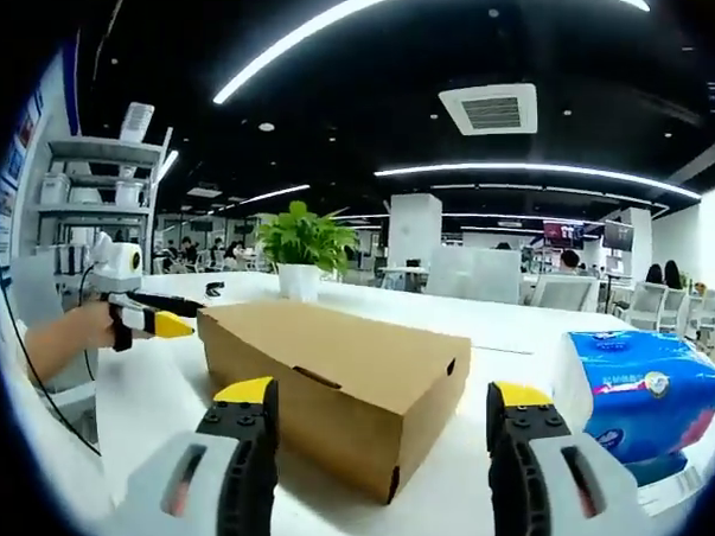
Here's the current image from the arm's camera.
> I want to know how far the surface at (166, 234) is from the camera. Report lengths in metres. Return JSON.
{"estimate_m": 4.67}
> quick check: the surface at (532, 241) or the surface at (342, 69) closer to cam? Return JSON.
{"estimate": "surface at (342, 69)"}
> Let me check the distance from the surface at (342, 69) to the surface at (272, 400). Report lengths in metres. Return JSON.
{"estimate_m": 2.66}
